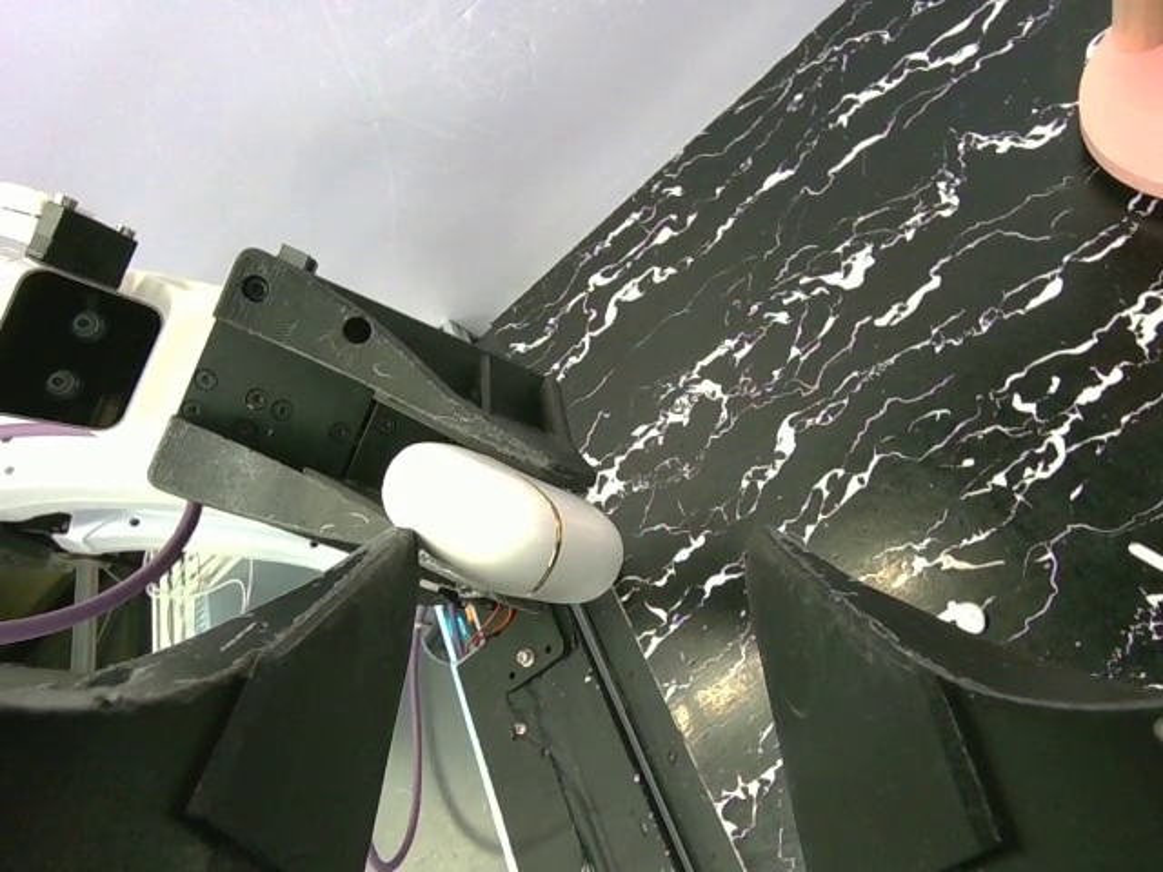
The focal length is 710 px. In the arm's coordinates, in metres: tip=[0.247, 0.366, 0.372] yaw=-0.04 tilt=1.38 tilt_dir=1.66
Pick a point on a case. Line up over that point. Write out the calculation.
Case: pixel (498, 525)
Where the gripper would land: (580, 536)
Offset right in the image ≈ -0.009 m
Offset up in the image ≈ -0.001 m
Image right, in the arm's axes = (cos(yaw), sin(yaw)) = (cos(-0.04), sin(-0.04)) = (0.999, -0.040)
Image up, in the arm's axes = (-sin(yaw), cos(yaw)) = (0.040, 0.999)
Move = offset right * image right + offset up * image up = -0.009 * (0.999, -0.040) + (-0.001) * (0.040, 0.999) = (-0.009, -0.001) m
Target = tip + move = (0.247, 0.366) + (-0.009, -0.001) = (0.238, 0.365) m
Distance to move = sqrt((-0.009)^2 + (-0.001)^2) = 0.009 m
Lined up already (within 0.02 m)? 0.009 < 0.02, so yes
